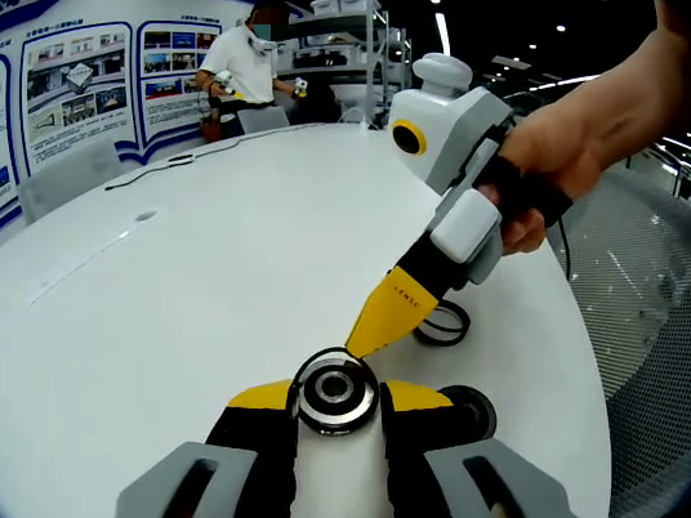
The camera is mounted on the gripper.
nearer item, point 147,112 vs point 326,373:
Point 326,373
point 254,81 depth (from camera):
127.1 centimeters
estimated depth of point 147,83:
138.9 centimeters
